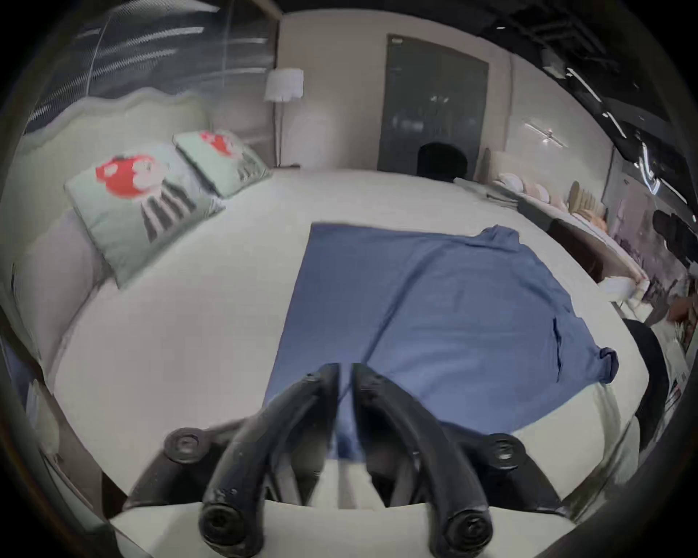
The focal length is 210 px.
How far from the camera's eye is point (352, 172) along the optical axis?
1.098 m

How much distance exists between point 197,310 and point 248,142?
2.087m

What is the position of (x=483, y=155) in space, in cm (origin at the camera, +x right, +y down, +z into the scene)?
(193.6, -178.1, 222.4)

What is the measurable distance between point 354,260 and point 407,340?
181mm

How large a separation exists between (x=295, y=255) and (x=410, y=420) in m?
0.356

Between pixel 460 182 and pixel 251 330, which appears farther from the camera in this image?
pixel 460 182

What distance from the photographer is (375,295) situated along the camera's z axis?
12.01 inches

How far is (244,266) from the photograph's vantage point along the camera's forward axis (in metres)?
0.346

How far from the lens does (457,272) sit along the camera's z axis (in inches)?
14.27

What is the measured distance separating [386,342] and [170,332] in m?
0.307

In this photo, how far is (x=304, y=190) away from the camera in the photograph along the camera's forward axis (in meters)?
0.733

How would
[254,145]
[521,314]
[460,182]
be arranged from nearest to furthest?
[521,314] → [460,182] → [254,145]

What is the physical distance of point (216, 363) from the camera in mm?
201

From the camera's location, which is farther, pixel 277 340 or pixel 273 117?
pixel 273 117

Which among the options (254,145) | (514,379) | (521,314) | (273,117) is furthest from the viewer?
(273,117)

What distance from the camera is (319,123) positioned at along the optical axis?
6.929 feet

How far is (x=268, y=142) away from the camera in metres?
2.004

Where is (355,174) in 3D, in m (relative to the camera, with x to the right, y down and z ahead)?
(0.032, -0.565, 1.033)

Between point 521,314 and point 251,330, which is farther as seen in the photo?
point 521,314

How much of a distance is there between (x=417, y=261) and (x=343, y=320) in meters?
0.195

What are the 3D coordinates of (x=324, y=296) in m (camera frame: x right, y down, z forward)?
(-0.037, 0.026, 0.299)

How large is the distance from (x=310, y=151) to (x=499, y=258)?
265.8 centimetres

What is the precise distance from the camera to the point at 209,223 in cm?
49.7
